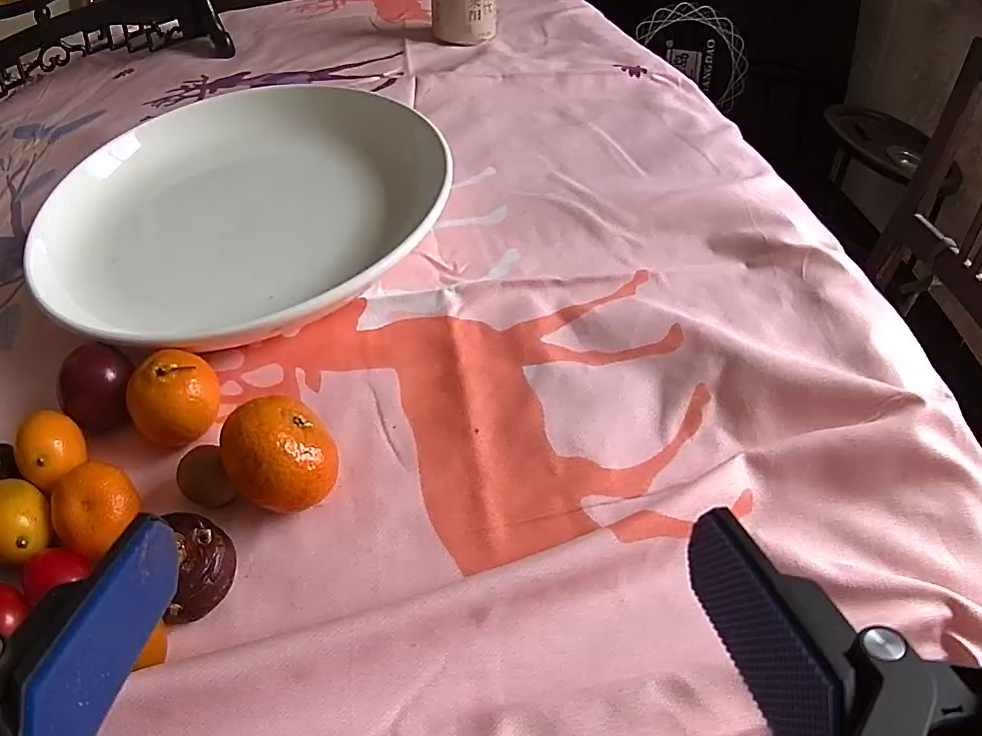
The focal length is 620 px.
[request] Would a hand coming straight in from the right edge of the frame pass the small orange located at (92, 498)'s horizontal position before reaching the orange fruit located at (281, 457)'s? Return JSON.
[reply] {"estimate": "no"}
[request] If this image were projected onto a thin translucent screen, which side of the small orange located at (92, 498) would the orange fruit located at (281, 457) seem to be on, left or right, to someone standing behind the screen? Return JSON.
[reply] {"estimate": "left"}
